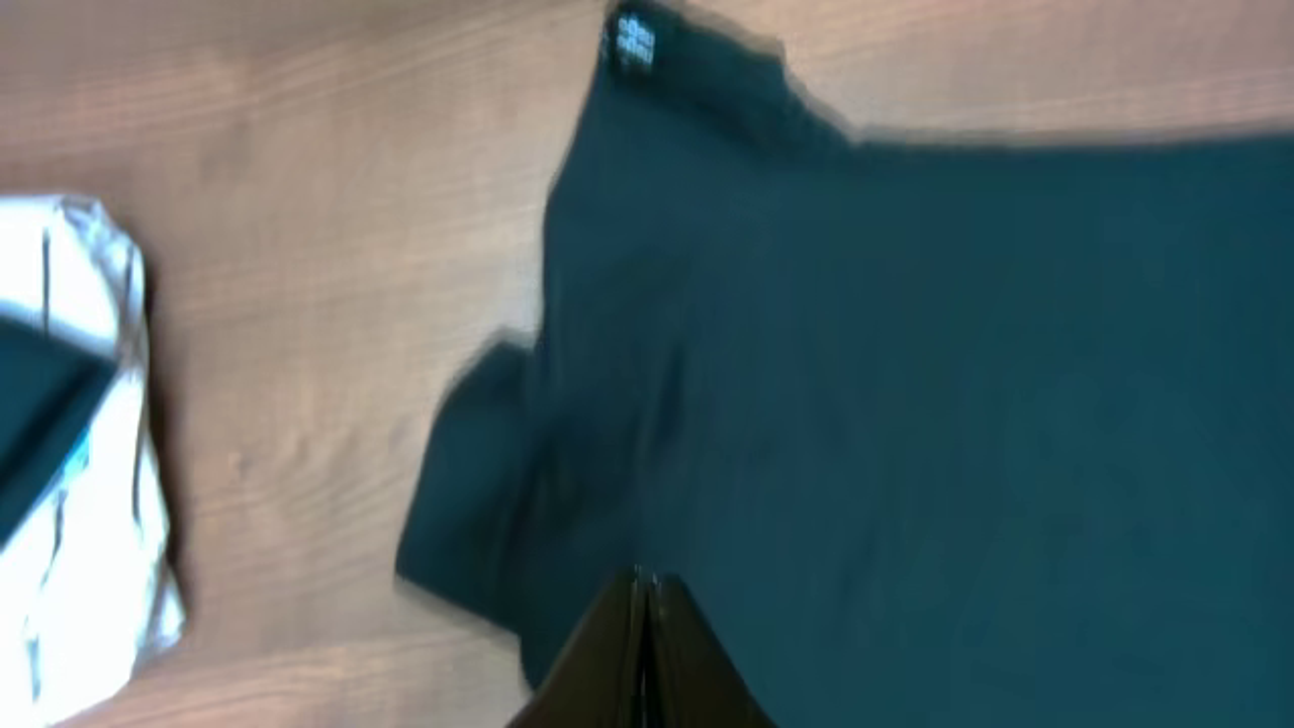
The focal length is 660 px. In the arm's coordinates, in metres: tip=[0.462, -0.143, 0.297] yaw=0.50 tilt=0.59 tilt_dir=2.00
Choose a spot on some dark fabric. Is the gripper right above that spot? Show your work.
Dark fabric: at (55, 377)
Where the gripper would land: (623, 489)
Gap right in the image ≈ -0.261 m
Gap up in the image ≈ 0.052 m
Image right, in the arm's axes = (cos(yaw), sin(yaw)) = (cos(0.50), sin(0.50)) = (0.878, 0.479)
Image up, in the arm's axes = (-sin(yaw), cos(yaw)) = (-0.479, 0.878)
Move = gap right · image right + gap up · image up = -0.261 · (0.878, 0.479) + 0.052 · (-0.479, 0.878) = (-0.254, -0.079) m
New position = tip + move = (0.462, -0.143) + (-0.254, -0.079) = (0.208, -0.222) m
Length of the move = √((-0.254)² + (-0.079)²) = 0.266 m
Lined up (within 0.02 m)? 0.266 ≥ 0.02, so no
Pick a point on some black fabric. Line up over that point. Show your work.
Black fabric: at (892, 401)
Where the gripper would land: (623, 489)
Gap right in the image ≈ 0.163 m
Gap up in the image ≈ 0.054 m
Image right, in the arm's axes = (cos(yaw), sin(yaw)) = (cos(0.50), sin(0.50)) = (0.878, 0.479)
Image up, in the arm's axes = (-sin(yaw), cos(yaw)) = (-0.479, 0.878)
Move = gap right · image right + gap up · image up = 0.163 · (0.878, 0.479) + 0.054 · (-0.479, 0.878) = (0.117, 0.125) m
New position = tip + move = (0.462, -0.143) + (0.117, 0.125) = (0.579, -0.018) m
Length of the move = √(0.117² + 0.125²) = 0.171 m
Lined up to begin with (within 0.02 m)? 0.171 ≥ 0.02, so no
